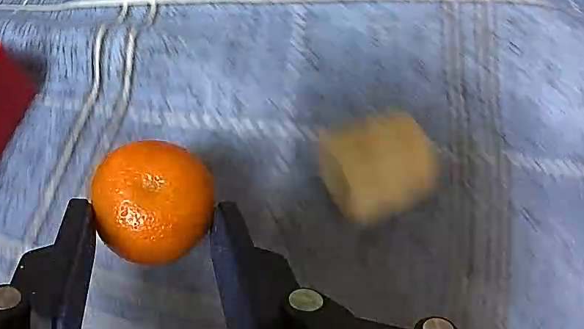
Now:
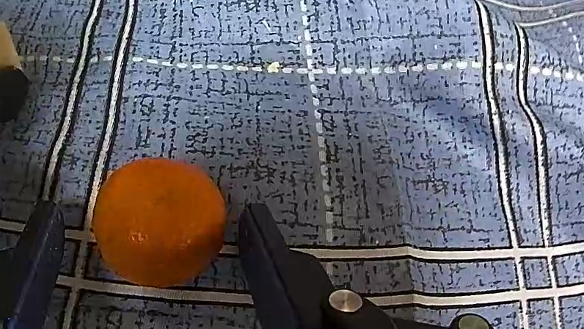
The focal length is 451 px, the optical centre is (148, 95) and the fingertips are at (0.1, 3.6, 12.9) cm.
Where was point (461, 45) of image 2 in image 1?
out of view
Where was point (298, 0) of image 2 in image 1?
out of view
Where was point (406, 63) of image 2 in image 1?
out of view
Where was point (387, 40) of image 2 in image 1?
out of view
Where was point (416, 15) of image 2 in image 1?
out of view
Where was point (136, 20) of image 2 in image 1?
[500, 111]
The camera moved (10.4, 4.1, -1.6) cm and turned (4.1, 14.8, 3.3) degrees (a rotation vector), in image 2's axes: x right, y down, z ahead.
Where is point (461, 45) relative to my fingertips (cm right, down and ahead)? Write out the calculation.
Match in image 1: out of view, so can't triangulate
Depth by eye ≈ 13.1 cm
Right of the camera ≈ 11.1 cm
Down from the camera ≈ -1.8 cm
Offset = (right, down, depth) - fingertips = (11.1, -1.8, 13.1) - (0.1, 3.6, 12.9) = (11.0, -5.4, 0.2) cm
If I closed now, would that point be between the fingertips? no
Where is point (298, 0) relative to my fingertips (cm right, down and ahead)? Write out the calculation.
Match in image 1: out of view, so can't triangulate
Depth by eye ≈ 16.3 cm
Right of the camera ≈ 5.7 cm
Down from the camera ≈ -3.6 cm
Offset = (right, down, depth) - fingertips = (5.7, -3.6, 16.3) - (0.1, 3.6, 12.9) = (5.6, -7.2, 3.4) cm
If I closed now, would that point be between the fingertips? no
